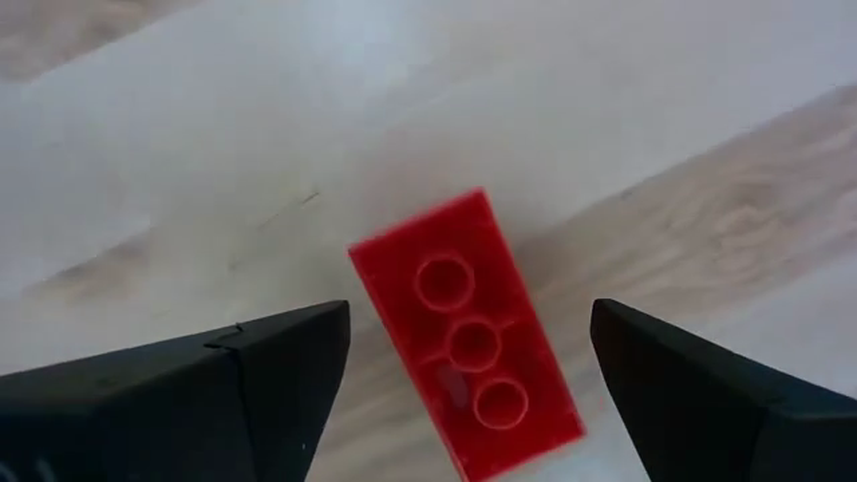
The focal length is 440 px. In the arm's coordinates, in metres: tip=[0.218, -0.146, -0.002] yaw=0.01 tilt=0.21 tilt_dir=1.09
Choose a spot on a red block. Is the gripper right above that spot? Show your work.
Red block: pixel (466, 334)
Going straight down, the gripper lands at: (473, 320)
Offset right in the image ≈ -0.004 m
Offset up in the image ≈ 0.001 m
Image right, in the arm's axes = (cos(yaw), sin(yaw)) = (cos(0.01), sin(0.01)) = (1.000, 0.010)
Image up, in the arm's axes = (-sin(yaw), cos(yaw)) = (-0.010, 1.000)
Move = offset right · image right + offset up · image up = -0.004 · (1.000, 0.010) + 0.001 · (-0.010, 1.000) = (-0.004, 0.001) m
Goal = tip + move = (0.218, -0.146) + (-0.004, 0.001) = (0.214, -0.145) m
Length of the move = √((-0.004)² + 0.001²) = 0.004 m
Lined up (within 0.02 m)? 0.004 < 0.02, so yes
